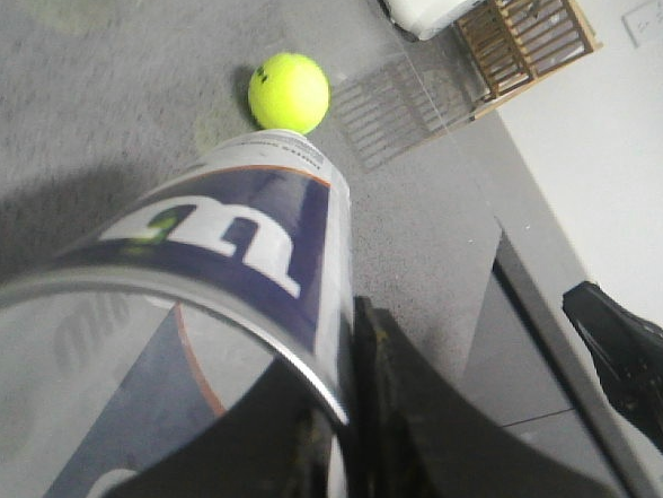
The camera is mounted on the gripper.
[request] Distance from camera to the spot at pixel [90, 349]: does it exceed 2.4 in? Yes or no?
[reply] Yes
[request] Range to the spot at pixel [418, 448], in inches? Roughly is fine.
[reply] 3 in or so.
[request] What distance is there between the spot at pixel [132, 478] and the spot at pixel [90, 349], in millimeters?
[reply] Just about 90 mm.
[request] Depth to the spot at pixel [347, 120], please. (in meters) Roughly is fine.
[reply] Its depth is about 0.62 m.
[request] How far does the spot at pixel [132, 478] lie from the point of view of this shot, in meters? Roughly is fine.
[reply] It's about 0.06 m away.
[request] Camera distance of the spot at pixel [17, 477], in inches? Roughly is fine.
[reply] That's 5 in.
